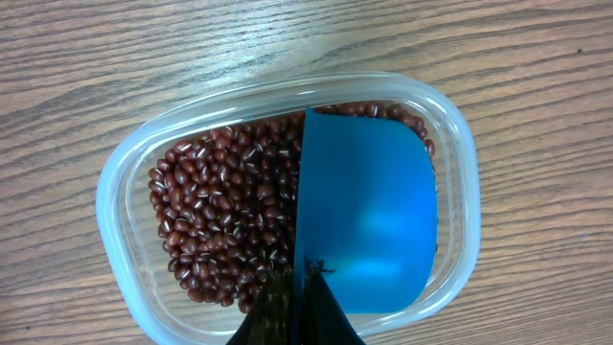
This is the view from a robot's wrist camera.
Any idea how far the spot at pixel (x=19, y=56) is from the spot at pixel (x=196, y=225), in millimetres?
142
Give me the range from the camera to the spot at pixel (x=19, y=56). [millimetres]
171
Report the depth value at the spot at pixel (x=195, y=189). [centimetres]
14.3
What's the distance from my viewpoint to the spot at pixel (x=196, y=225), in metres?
0.145
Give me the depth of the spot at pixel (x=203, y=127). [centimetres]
12.1
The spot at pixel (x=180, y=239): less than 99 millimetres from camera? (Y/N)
N
